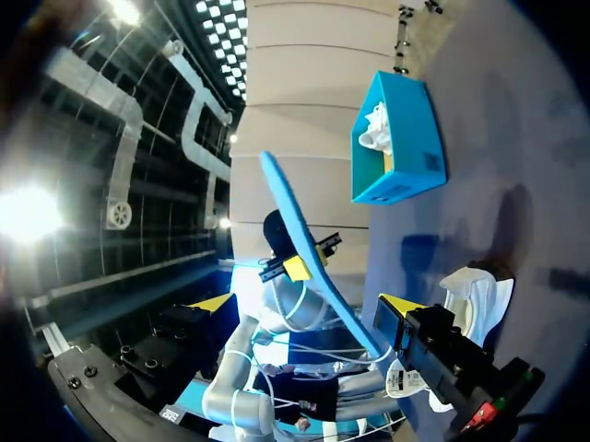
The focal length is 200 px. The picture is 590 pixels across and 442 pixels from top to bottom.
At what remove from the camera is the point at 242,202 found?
1912mm

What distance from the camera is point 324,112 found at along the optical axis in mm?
1909

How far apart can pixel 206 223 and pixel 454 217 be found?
224.89 inches

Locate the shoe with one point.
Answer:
[470,295]

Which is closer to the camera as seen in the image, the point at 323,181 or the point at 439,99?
the point at 439,99

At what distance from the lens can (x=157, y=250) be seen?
133.03 inches

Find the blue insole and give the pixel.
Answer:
(295, 229)

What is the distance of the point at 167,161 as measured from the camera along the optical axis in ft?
10.924

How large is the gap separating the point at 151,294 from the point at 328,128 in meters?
4.636

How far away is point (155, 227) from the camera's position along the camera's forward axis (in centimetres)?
330.2

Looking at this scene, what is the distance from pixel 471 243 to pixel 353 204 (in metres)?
1.659

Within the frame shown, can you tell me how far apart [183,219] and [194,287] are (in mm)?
1889

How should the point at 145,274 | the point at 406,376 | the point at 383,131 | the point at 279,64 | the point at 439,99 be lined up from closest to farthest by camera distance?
the point at 406,376, the point at 439,99, the point at 383,131, the point at 279,64, the point at 145,274

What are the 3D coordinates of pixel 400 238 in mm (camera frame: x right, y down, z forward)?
(297, 37, 577)

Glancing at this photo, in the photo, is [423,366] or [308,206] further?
[308,206]

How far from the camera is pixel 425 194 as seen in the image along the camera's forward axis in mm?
435

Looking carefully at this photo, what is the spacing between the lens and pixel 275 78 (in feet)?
5.605

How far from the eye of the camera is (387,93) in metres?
0.347

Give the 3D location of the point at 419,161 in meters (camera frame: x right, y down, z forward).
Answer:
(0.232, -0.135, 0.340)
